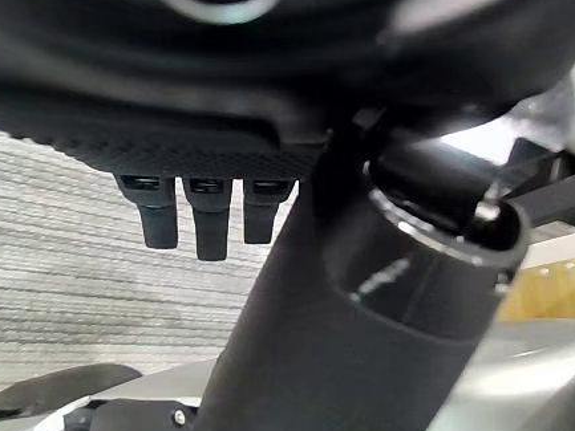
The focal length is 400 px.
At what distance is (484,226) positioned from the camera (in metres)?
0.063

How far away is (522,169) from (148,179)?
8.3cm

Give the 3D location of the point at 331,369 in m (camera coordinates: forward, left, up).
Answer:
(0.069, -0.008, -0.027)

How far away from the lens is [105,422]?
11.6cm

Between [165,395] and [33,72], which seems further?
[165,395]

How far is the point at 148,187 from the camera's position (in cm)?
10.7

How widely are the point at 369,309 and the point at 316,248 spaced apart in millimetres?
13

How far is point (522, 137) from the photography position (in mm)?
83

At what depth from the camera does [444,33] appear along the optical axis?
50 mm

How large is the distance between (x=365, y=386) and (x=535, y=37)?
0.181 ft

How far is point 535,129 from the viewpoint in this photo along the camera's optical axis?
0.083 metres

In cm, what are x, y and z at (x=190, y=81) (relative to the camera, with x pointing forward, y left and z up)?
(5.4, 1.3, 1.7)

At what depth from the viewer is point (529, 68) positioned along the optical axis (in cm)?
5.7

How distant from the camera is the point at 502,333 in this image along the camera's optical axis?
12.5 cm

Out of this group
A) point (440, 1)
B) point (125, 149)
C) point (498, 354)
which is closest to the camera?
point (440, 1)

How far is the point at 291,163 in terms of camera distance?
0.077 m

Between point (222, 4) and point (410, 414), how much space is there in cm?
6.9

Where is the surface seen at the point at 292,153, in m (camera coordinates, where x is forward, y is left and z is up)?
(0.073, -0.001, 0.011)

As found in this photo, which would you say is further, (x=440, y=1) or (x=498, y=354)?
(x=498, y=354)

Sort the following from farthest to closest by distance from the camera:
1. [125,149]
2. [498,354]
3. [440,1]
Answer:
[498,354], [125,149], [440,1]

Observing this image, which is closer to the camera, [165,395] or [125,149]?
[125,149]

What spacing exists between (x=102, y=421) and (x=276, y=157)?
103mm
